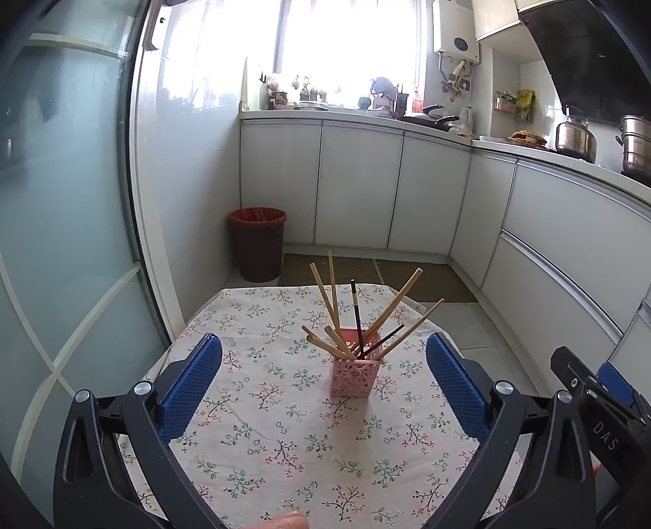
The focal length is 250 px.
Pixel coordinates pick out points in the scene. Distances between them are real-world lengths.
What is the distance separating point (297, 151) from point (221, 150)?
36.9cm

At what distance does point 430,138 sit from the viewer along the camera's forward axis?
1.059m

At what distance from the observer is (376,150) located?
1.104 m

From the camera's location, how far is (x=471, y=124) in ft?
4.366

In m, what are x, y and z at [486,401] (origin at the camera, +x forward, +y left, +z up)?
(0.061, -0.053, -0.044)

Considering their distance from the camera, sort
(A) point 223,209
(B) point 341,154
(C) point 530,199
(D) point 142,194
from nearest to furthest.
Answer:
(D) point 142,194
(C) point 530,199
(A) point 223,209
(B) point 341,154

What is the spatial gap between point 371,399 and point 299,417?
12.4 centimetres

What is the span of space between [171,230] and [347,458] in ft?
2.261

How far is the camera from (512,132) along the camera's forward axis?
3.748 ft

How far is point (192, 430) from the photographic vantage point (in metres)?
0.282

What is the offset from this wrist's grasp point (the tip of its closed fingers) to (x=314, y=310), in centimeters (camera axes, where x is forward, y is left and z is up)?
(44.1, 2.6, -6.7)

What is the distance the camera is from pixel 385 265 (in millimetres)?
1362

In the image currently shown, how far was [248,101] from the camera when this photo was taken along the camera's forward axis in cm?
98.8

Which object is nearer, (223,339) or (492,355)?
(223,339)

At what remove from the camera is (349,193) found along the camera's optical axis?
1.210 m

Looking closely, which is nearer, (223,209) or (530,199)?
(530,199)

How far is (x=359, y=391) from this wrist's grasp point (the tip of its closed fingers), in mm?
302

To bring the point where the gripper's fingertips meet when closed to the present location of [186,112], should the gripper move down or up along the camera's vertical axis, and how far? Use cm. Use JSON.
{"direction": "up", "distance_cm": 49.1}

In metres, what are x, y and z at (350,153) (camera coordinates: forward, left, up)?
(1.111, -0.121, 0.539)

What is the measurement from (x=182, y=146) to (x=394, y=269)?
1.155 meters

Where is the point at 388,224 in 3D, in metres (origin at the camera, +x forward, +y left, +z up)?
(1.292, -0.334, 0.221)

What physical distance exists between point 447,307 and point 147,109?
124.7cm

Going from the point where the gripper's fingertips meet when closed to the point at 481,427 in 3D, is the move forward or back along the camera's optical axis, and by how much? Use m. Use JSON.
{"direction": "back", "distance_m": 0.073}

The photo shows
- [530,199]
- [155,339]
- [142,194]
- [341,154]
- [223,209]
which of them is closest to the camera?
[142,194]

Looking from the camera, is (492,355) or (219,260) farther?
(219,260)

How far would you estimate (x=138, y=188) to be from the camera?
1.035 feet

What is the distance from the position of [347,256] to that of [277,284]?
17.95 inches
